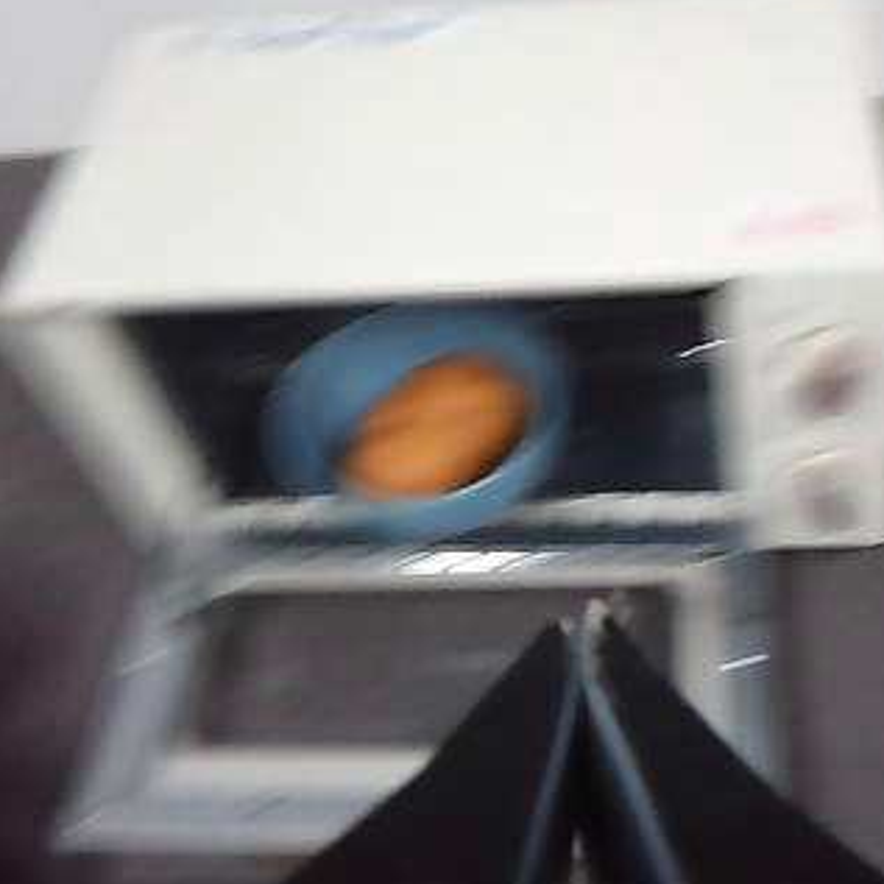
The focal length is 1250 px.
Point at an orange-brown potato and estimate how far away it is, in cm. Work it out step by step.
Location: (447, 425)
Edge pixels: (369, 491), (505, 372)
Size in pixels = √((505 − 369)² + (491 − 372)²) = 181 px
Actual size ≈ 7.8 cm
Distance = focal length × actual size ÷ size in pixels = 1250 × 7.8 ÷ 181 = 53.9 cm
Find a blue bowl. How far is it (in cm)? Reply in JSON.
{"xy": [330, 386], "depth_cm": 56.7}
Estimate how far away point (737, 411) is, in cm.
52.9
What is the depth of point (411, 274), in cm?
49.3
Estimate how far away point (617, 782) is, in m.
0.099
